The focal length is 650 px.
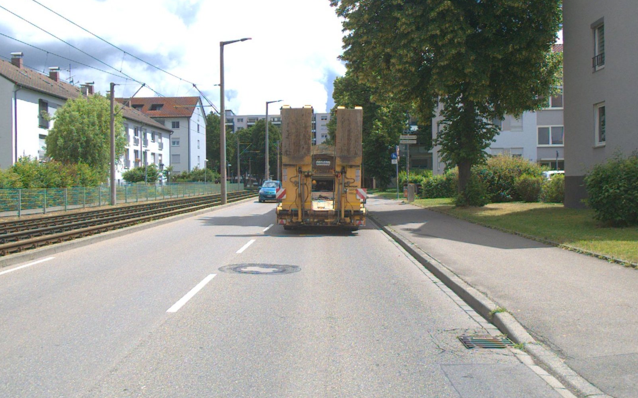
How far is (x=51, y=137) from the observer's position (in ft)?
159

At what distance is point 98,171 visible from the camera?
139ft

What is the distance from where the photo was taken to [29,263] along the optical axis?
1138 centimetres

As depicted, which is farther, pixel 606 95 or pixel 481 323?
pixel 606 95

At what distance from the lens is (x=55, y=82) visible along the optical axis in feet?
213

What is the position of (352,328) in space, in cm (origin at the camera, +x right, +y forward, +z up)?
(35, 678, -129)

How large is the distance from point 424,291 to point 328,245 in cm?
638

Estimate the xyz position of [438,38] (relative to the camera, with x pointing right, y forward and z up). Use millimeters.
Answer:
(4384, 23585, 5621)

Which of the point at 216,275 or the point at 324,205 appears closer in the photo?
the point at 216,275

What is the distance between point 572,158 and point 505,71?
4369mm

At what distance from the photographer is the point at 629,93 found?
19.3 m

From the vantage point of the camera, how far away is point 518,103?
2751 cm

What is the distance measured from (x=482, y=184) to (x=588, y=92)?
236 inches

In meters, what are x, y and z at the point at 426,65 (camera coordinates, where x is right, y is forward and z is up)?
(4.81, 28.90, 5.70)

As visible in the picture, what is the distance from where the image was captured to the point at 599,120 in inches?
861

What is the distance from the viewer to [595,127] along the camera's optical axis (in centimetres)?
2195

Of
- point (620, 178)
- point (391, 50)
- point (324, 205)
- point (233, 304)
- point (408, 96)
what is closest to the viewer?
point (233, 304)

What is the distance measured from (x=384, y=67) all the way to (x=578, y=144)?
340 inches

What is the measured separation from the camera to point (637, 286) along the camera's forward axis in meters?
8.33

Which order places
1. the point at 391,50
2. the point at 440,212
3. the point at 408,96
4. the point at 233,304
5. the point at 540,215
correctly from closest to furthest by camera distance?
the point at 233,304 < the point at 540,215 < the point at 391,50 < the point at 440,212 < the point at 408,96

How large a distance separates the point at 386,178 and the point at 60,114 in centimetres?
3566

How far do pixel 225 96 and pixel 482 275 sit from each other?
103 feet

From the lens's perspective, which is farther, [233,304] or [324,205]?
[324,205]
